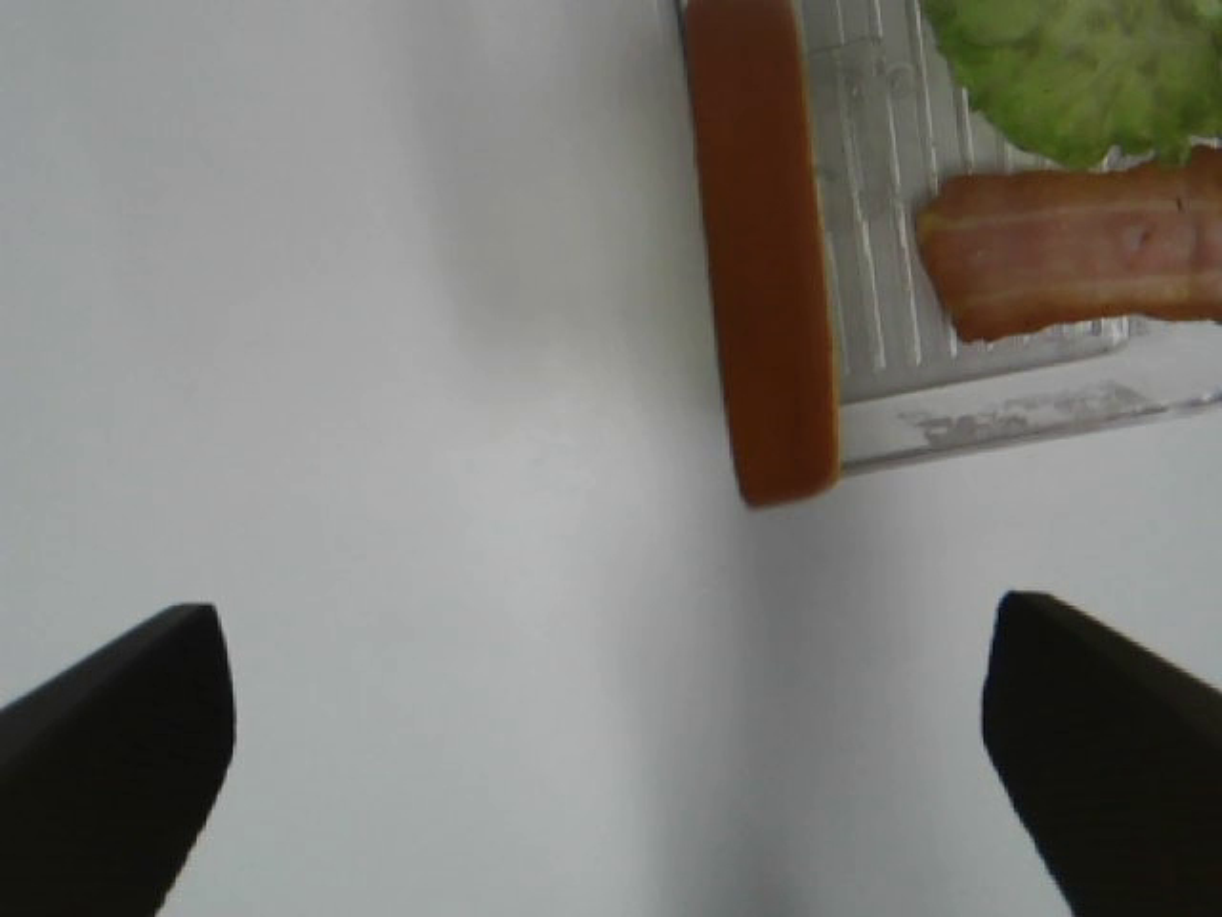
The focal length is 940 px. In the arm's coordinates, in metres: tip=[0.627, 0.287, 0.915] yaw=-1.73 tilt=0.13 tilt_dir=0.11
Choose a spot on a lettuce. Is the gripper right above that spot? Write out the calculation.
Lettuce: at (1075, 77)
Going straight down, the gripper lands at: (617, 378)
Error right in the picture ≈ 0.126 m
Error up in the picture ≈ 0.091 m
Picture right, in the arm's axes = (cos(yaw), sin(yaw)) = (cos(-1.73), sin(-1.73)) = (-0.159, -0.987)
Picture up, in the arm's axes = (-sin(yaw), cos(yaw)) = (0.987, -0.159)
Move = error right · picture right + error up · picture up = 0.126 · (-0.159, -0.987) + 0.091 · (0.987, -0.159) = (0.070, -0.139) m
New position = tip + move = (0.627, 0.287) + (0.070, -0.139) = (0.697, 0.148) m
Distance to move = √(0.070² + (-0.139)²) = 0.156 m
Lined up (within 0.02 m)? 0.156 ≥ 0.02, so no
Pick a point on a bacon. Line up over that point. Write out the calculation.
Bacon: at (1028, 249)
Going straight down, the gripper lands at: (617, 378)
Error right in the picture ≈ 0.123 m
Error up in the picture ≈ 0.043 m
Picture right, in the arm's axes = (cos(yaw), sin(yaw)) = (cos(-1.73), sin(-1.73)) = (-0.159, -0.987)
Picture up, in the arm's axes = (-sin(yaw), cos(yaw)) = (0.987, -0.159)
Move = error right · picture right + error up · picture up = 0.123 · (-0.159, -0.987) + 0.043 · (0.987, -0.159) = (0.023, -0.128) m
New position = tip + move = (0.627, 0.287) + (0.023, -0.128) = (0.650, 0.159) m
Distance to move = √(0.023² + (-0.128)²) = 0.130 m
Lined up to begin with (within 0.02 m)? 0.130 ≥ 0.02, so no
